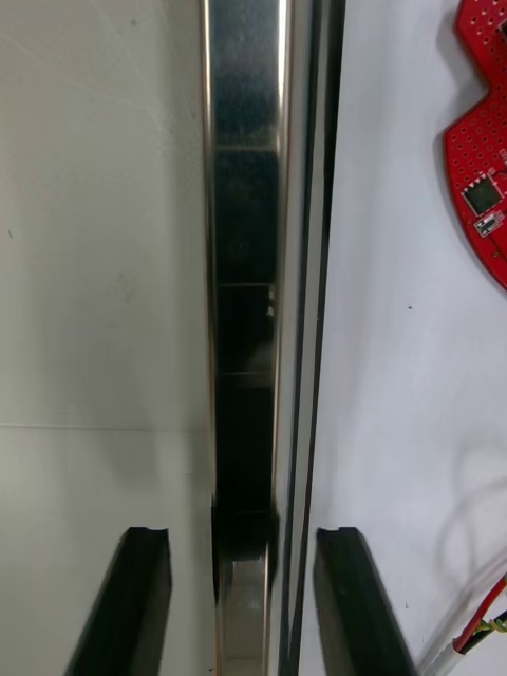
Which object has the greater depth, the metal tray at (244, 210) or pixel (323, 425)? pixel (323, 425)
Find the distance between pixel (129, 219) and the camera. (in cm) roughly 9.0 centimeters
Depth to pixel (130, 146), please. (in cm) roughly 8.5 centimeters
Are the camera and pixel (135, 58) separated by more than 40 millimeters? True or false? true
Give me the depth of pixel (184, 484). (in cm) roughly 11.3 centimeters
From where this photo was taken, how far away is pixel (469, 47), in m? roughly 0.073 meters
